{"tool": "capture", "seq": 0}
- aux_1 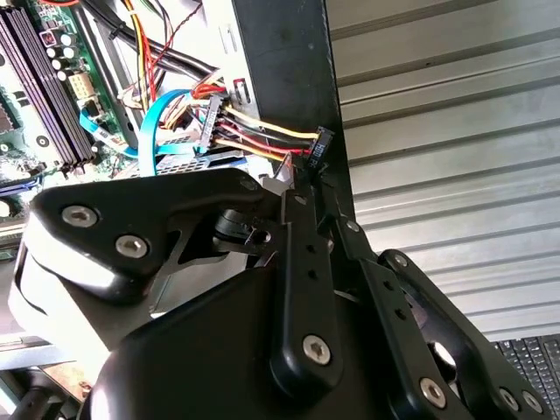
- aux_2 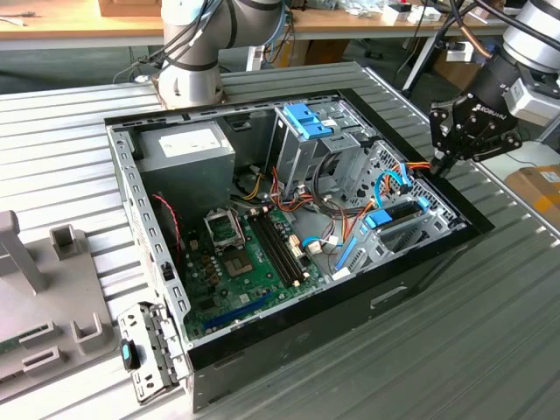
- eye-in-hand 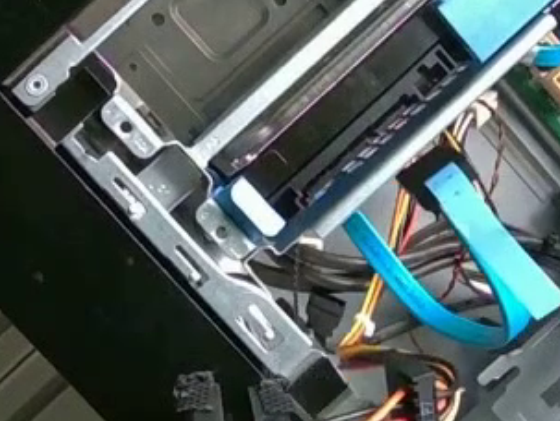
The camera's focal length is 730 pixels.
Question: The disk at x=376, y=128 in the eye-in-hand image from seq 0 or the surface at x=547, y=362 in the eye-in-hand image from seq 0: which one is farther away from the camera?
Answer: The surface at x=547, y=362 in the eye-in-hand image from seq 0

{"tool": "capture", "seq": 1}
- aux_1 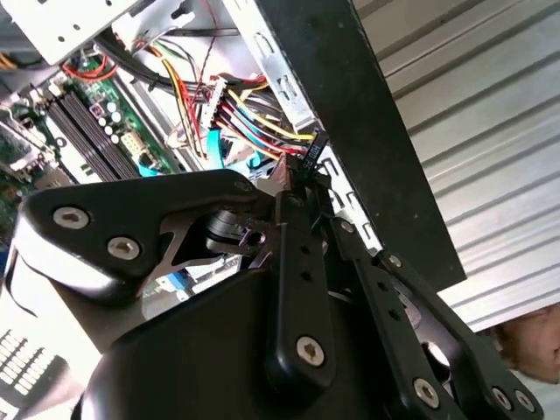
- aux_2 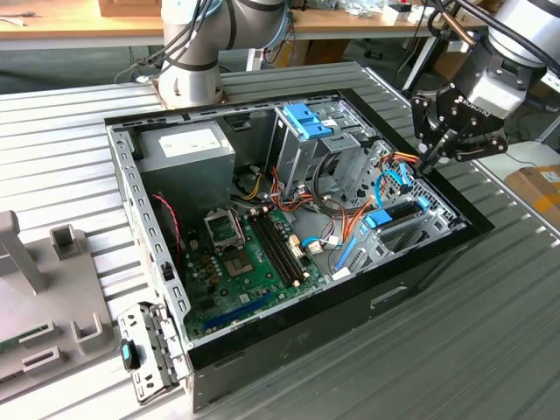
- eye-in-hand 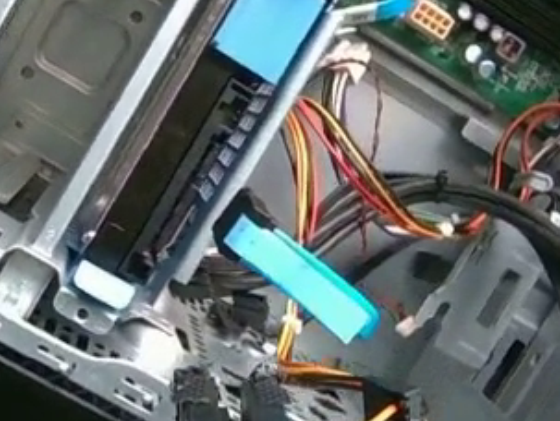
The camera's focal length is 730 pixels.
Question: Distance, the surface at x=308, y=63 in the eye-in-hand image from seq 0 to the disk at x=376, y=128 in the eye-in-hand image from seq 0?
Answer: Around 2.5 centimetres

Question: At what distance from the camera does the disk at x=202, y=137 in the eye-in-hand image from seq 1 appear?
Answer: Around 19.7 centimetres

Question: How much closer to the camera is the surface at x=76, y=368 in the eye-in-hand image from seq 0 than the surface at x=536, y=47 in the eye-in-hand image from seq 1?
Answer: 18.2 centimetres

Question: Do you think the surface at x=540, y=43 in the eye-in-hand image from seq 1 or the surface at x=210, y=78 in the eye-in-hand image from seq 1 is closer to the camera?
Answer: The surface at x=210, y=78 in the eye-in-hand image from seq 1

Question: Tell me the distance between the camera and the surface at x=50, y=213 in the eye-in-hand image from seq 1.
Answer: Around 19.6 centimetres

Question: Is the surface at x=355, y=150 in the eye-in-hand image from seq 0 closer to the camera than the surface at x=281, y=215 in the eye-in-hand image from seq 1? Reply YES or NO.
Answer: YES

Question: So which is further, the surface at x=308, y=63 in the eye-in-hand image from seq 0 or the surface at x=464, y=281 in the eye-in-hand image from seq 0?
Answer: The surface at x=464, y=281 in the eye-in-hand image from seq 0

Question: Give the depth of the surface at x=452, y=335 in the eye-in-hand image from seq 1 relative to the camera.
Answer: Around 32.8 centimetres

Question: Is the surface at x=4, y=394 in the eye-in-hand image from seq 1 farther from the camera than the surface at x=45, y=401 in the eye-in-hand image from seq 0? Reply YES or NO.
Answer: NO

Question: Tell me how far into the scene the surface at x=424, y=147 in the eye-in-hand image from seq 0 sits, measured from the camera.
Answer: Around 20.3 centimetres

